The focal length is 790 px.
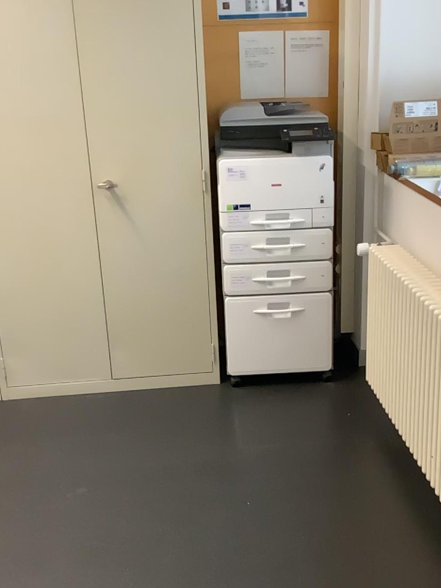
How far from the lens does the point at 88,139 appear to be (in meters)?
3.33

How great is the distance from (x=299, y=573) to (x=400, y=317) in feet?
3.26

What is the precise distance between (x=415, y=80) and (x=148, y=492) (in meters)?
2.09

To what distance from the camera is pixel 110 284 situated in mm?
3525

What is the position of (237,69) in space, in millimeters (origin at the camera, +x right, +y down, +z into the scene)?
(80, -1062, 3785)

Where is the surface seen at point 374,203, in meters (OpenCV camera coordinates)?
(0.71, -0.42, 3.63)

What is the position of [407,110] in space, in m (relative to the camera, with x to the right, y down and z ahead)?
(0.81, -0.79, 3.40)

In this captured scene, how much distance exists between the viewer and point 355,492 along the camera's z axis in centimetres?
274

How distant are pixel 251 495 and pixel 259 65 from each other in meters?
2.07

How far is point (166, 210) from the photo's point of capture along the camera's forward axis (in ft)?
11.3

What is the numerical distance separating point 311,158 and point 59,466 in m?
1.62

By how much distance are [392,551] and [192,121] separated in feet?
6.28

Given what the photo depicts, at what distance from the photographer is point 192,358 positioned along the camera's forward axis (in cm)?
367

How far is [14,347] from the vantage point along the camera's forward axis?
3586 mm

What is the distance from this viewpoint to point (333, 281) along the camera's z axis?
3.56 meters

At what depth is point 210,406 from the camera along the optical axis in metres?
3.48

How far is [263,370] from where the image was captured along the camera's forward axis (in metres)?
3.64
